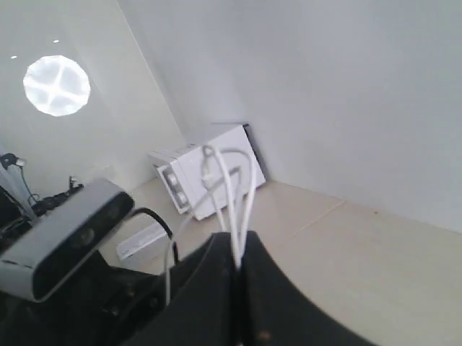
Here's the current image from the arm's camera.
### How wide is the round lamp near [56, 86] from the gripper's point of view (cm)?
About 32 cm.

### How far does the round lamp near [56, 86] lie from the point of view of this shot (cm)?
About 196 cm.

